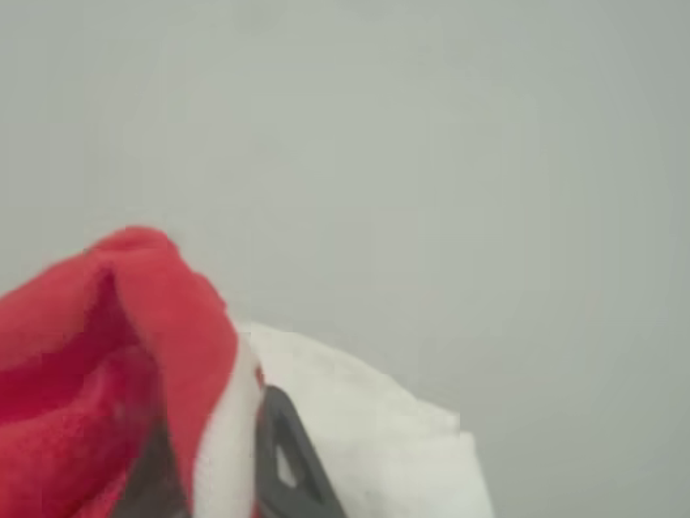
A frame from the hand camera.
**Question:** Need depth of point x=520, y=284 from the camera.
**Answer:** 35.6 centimeters.

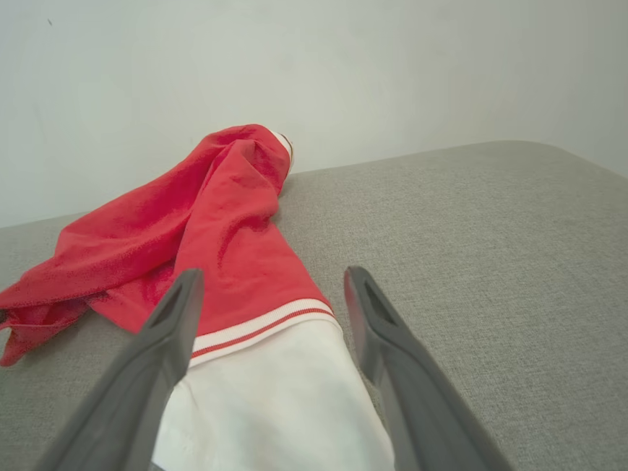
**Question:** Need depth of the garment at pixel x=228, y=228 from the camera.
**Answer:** 26.4 centimeters.

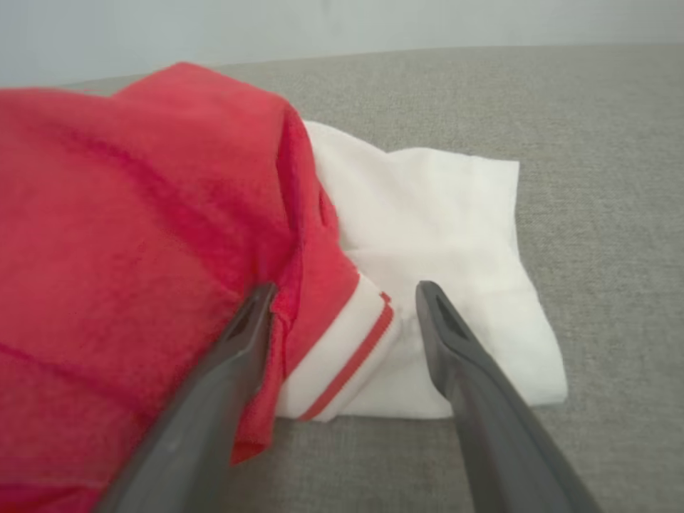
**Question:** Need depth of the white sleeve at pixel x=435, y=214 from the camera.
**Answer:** 13.5 centimeters.

